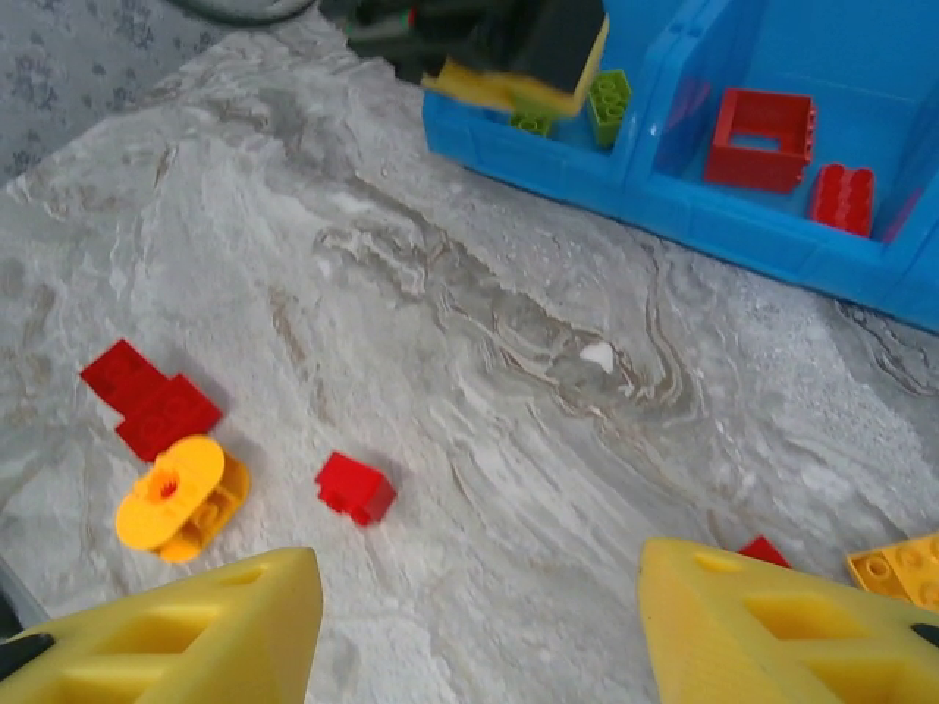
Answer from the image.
**Camera's view: is rightward or leftward the way to push the red lego at (357, 490) so it ends up touching the orange lego at (197, 484)?**
Leftward

**Would a gripper moving from the red lego at (357, 490) to the orange lego at (197, 484) need to go leftward in the frame?**
Yes

